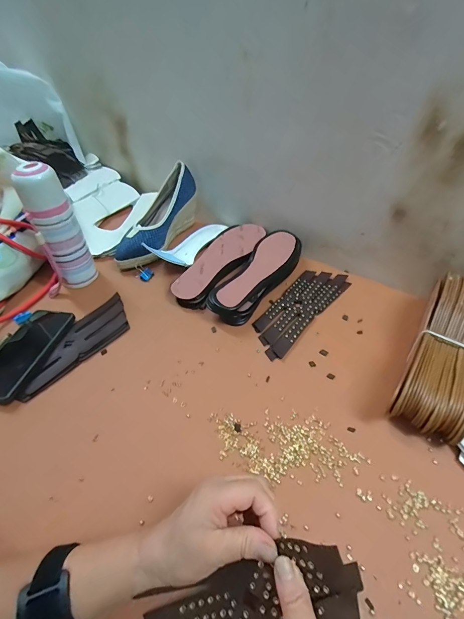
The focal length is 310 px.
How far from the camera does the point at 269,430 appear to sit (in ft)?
1.276

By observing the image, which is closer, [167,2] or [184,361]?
[184,361]

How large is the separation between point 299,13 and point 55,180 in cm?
40.1

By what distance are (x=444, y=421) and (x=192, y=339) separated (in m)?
0.340

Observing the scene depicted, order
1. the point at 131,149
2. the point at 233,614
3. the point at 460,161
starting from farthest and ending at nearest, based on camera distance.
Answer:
the point at 131,149, the point at 460,161, the point at 233,614

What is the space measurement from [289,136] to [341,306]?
0.949 ft

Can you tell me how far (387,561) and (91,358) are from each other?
1.414 feet

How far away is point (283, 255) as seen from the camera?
0.548 meters

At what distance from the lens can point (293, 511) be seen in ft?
1.082

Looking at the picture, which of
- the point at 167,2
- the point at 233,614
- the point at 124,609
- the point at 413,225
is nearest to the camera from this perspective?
the point at 233,614

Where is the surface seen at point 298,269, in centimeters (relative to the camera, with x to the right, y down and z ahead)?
(12.4, -7.5, 58.2)

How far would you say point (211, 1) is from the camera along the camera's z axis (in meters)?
0.665

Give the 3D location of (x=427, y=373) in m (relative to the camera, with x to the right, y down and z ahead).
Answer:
(0.235, 0.077, 0.376)

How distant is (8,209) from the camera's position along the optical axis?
548 mm

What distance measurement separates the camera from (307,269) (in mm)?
586

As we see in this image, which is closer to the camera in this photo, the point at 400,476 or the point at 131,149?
the point at 400,476

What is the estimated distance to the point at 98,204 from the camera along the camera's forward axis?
2.310 feet

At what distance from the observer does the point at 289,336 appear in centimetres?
48.3

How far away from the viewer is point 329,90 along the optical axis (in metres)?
0.446

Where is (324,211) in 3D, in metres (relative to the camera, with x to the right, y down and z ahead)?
(0.165, -0.175, 0.556)

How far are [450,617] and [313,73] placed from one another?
62.6 centimetres

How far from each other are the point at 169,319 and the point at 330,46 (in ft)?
1.452

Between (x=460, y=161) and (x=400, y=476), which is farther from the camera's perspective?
(x=460, y=161)
